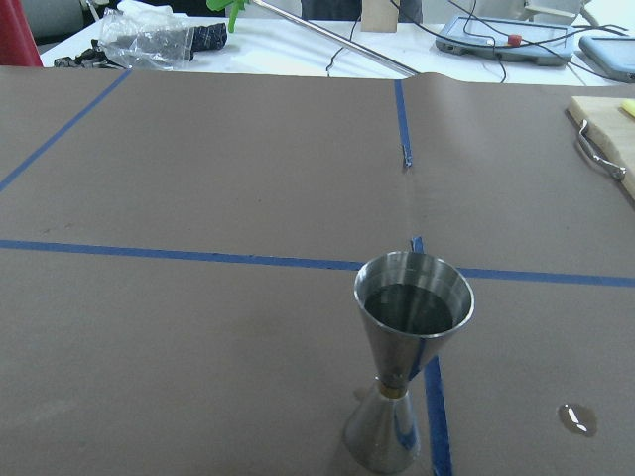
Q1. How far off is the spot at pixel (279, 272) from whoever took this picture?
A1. 36.2 centimetres

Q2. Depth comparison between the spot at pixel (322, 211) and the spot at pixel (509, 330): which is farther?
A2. The spot at pixel (322, 211)

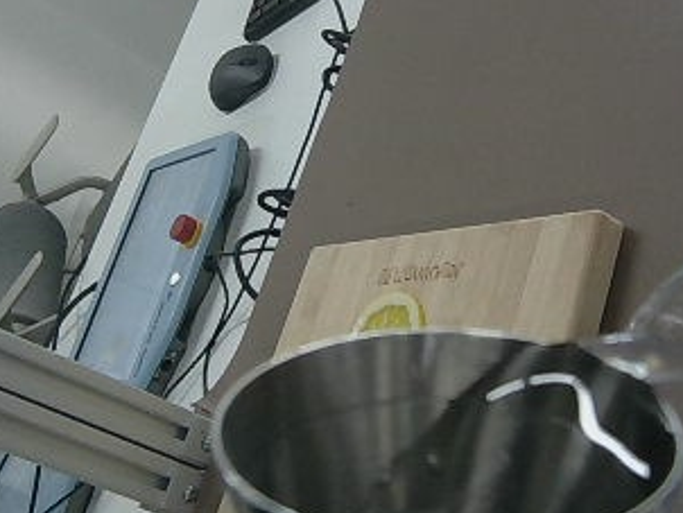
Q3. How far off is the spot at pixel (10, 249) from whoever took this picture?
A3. 229.0 centimetres

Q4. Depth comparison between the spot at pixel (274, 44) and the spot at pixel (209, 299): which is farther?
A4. The spot at pixel (274, 44)

